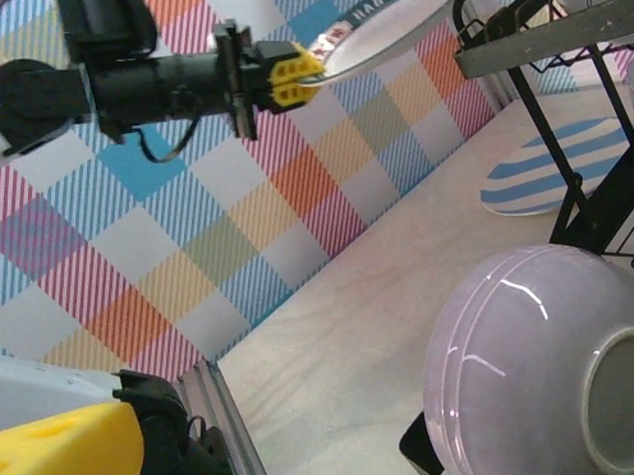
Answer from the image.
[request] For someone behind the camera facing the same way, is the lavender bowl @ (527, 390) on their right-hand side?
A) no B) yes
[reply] B) yes
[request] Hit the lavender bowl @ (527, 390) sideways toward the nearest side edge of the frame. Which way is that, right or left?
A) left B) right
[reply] B) right
